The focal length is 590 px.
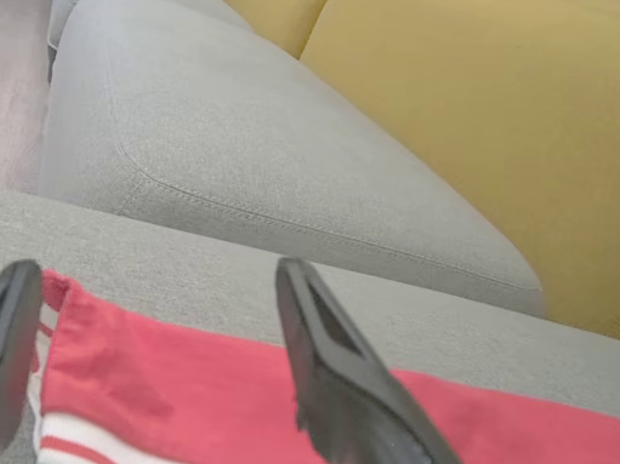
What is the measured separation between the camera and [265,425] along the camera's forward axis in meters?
0.20

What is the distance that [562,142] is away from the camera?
880mm

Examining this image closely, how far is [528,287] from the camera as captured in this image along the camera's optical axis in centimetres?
75.5

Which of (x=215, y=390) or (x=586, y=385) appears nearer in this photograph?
(x=215, y=390)

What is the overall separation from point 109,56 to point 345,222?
1.438 ft

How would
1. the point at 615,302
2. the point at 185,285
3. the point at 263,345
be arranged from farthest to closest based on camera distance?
1. the point at 615,302
2. the point at 185,285
3. the point at 263,345

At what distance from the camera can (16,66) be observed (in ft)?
5.21

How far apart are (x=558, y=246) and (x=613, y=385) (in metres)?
0.40

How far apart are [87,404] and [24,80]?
1598 millimetres

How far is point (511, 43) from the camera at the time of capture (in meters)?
1.01

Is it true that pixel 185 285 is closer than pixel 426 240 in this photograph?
Yes

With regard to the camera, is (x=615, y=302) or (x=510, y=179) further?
(x=510, y=179)

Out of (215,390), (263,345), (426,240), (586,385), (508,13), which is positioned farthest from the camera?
(508,13)

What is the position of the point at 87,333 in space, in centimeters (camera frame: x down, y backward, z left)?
(3.4, -18.6, 7.3)

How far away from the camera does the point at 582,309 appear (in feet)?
2.61

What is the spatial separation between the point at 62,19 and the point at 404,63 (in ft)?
3.11

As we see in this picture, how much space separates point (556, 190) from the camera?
0.86 m

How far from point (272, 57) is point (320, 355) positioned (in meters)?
1.19

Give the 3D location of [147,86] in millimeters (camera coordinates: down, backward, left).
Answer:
(-177, -692, 193)

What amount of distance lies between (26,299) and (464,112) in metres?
1.03

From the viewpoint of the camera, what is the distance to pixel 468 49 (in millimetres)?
1091

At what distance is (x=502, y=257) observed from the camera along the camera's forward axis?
75.5cm

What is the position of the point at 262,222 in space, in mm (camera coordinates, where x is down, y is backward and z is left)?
(-9, -561, 45)
